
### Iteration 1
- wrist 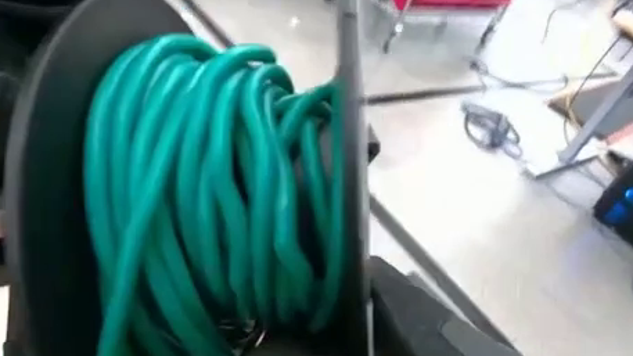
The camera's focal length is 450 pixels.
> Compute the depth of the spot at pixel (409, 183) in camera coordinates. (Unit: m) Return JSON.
{"answer_m": 1.88}
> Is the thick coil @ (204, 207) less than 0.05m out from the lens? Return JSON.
{"answer": false}

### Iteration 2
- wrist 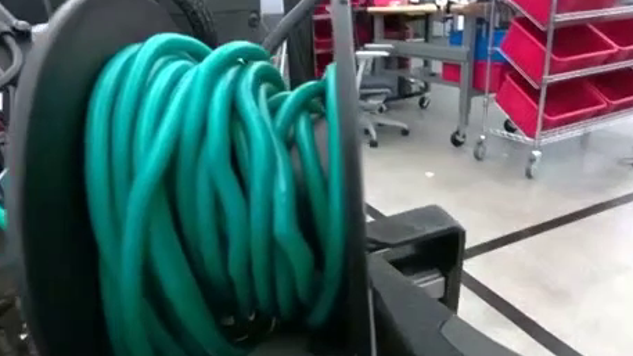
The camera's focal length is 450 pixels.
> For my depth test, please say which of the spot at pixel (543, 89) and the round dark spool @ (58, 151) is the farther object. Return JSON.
{"answer": "spot at pixel (543, 89)"}
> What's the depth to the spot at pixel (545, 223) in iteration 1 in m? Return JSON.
{"answer_m": 1.94}

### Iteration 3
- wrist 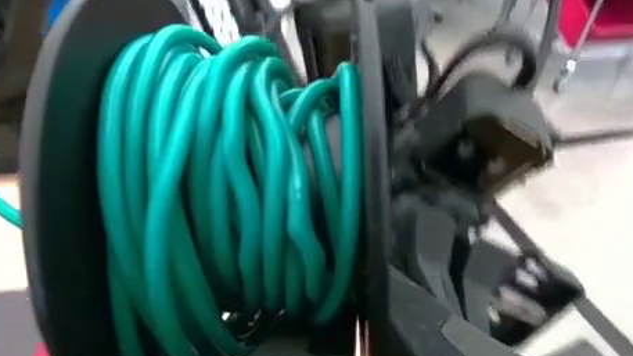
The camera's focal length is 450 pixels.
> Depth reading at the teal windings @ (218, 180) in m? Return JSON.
{"answer_m": 0.08}
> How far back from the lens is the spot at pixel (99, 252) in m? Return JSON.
{"answer_m": 0.08}
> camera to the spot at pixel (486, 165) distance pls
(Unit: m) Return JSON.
{"answer_m": 0.22}
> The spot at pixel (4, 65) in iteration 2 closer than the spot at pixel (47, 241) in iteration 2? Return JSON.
{"answer": false}
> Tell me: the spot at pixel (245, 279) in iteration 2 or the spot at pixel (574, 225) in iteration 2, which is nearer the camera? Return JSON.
{"answer": "spot at pixel (245, 279) in iteration 2"}
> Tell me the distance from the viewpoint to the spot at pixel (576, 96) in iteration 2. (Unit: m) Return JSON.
{"answer_m": 2.84}
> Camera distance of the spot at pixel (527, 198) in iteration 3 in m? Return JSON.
{"answer_m": 1.81}
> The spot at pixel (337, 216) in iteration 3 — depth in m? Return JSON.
{"answer_m": 0.08}
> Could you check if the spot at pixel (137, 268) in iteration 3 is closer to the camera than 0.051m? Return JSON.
{"answer": false}
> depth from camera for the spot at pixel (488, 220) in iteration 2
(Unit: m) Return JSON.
{"answer_m": 2.29}
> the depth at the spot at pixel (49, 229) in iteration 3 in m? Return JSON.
{"answer_m": 0.07}
